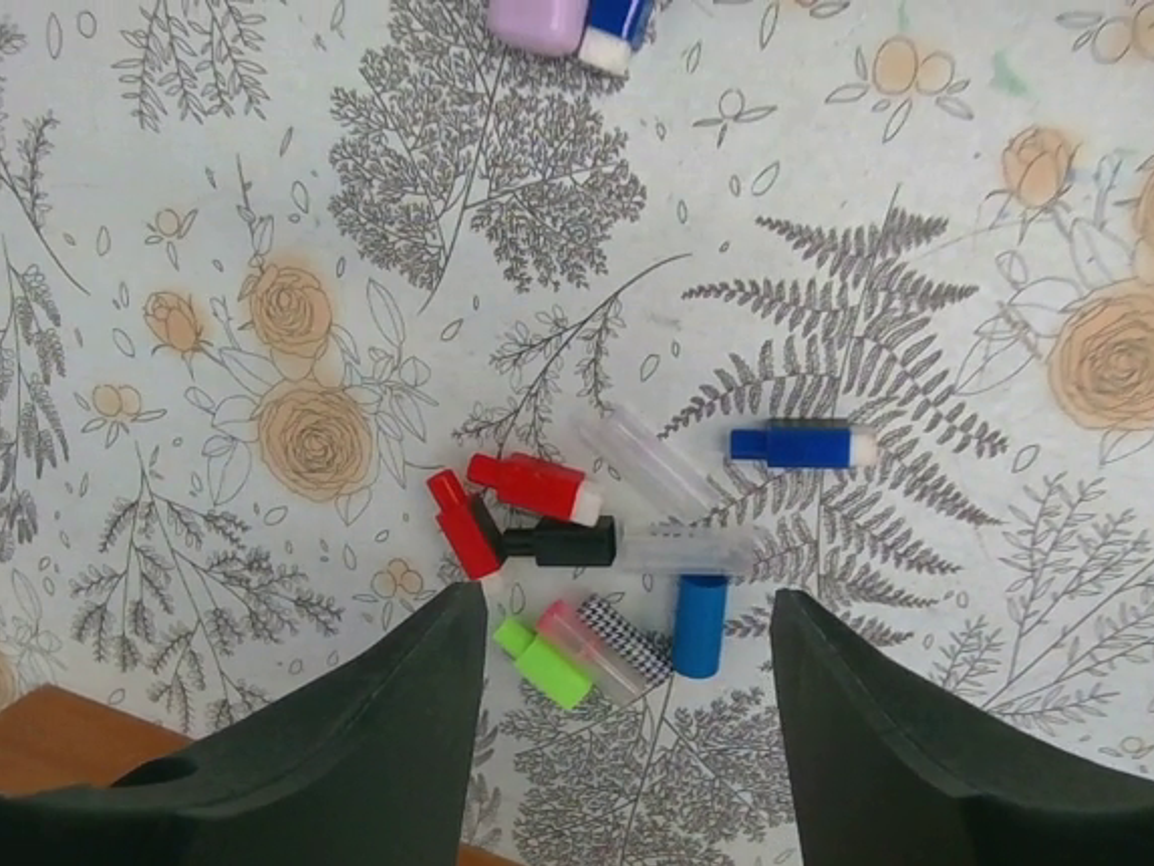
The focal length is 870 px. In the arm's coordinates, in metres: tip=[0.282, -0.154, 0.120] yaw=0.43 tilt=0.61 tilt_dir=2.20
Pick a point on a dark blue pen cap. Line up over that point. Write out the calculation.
Dark blue pen cap: at (701, 589)
Going straight down, the gripper lands at: (687, 455)
Gap right in the picture ≈ 0.006 m
Gap up in the picture ≈ -0.038 m
Picture right, in the arm's axes = (cos(yaw), sin(yaw)) = (cos(0.43), sin(0.43)) = (0.909, 0.417)
Picture up, in the arm's axes = (-sin(yaw), cos(yaw)) = (-0.417, 0.909)
Move = gap right × picture right + gap up × picture up = 0.006 × (0.909, 0.417) + (-0.038) × (-0.417, 0.909) = (0.021, -0.032) m
Goal = tip + move = (0.282, -0.154) + (0.021, -0.032) = (0.303, -0.186) m
Distance to move = √(0.021² + (-0.032)²) = 0.038 m
Lined up to begin with (within 0.02 m)? 0.038 ≥ 0.02, so no
